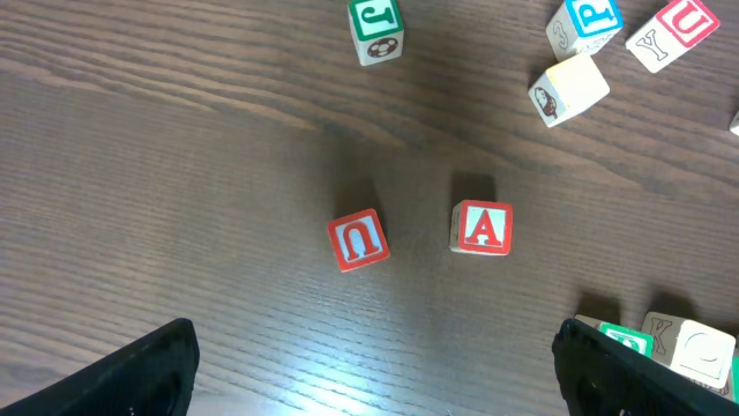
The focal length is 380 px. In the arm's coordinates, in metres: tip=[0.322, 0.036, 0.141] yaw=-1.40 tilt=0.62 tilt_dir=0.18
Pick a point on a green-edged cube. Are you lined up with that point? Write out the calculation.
Green-edged cube: at (637, 339)
Going straight down, the gripper lands at: (371, 298)
Gap right in the picture ≈ 0.150 m
Gap up in the picture ≈ -0.020 m
Picture right, in the arm's axes = (cos(yaw), sin(yaw)) = (cos(-1.40), sin(-1.40)) = (0.170, -0.985)
Picture up, in the arm's axes = (-sin(yaw), cos(yaw)) = (0.985, 0.170)
Move = gap right × picture right + gap up × picture up = 0.150 × (0.170, -0.985) + (-0.020) × (0.985, 0.170) = (0.006, -0.151) m
Goal = tip + move = (0.322, 0.036) + (0.006, -0.151) = (0.328, -0.115) m
Length of the move = √(0.006² + (-0.151)²) = 0.151 m
Lined up (within 0.02 m)? 0.151 ≥ 0.02, so no
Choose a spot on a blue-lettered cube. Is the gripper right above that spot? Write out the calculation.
Blue-lettered cube: at (586, 22)
Going straight down, the gripper lands at: (371, 298)
Gap right in the picture ≈ 0.133 m
Gap up in the picture ≈ 0.172 m
Picture right, in the arm's axes = (cos(yaw), sin(yaw)) = (cos(-1.40), sin(-1.40)) = (0.170, -0.985)
Picture up, in the arm's axes = (-sin(yaw), cos(yaw)) = (0.985, 0.170)
Move = gap right × picture right + gap up × picture up = 0.133 × (0.170, -0.985) + 0.172 × (0.985, 0.170) = (0.192, -0.102) m
Goal = tip + move = (0.322, 0.036) + (0.192, -0.102) = (0.514, -0.066) m
Length of the move = √(0.192² + (-0.102)²) = 0.217 m
Lined up (within 0.02 m)? 0.217 ≥ 0.02, so no
